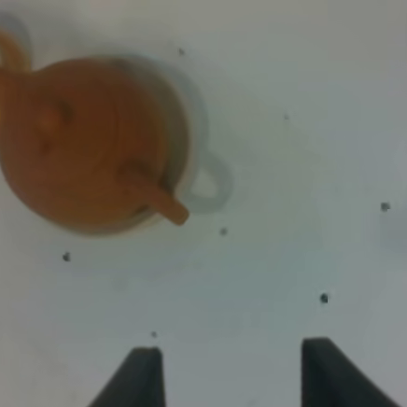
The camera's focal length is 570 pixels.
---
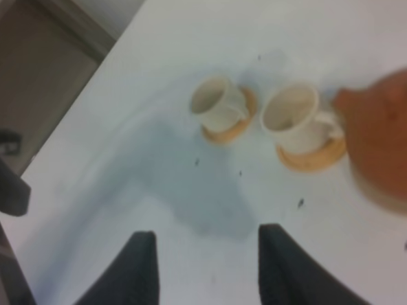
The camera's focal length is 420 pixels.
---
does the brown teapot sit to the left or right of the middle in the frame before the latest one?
Left
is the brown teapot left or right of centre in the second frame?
Right
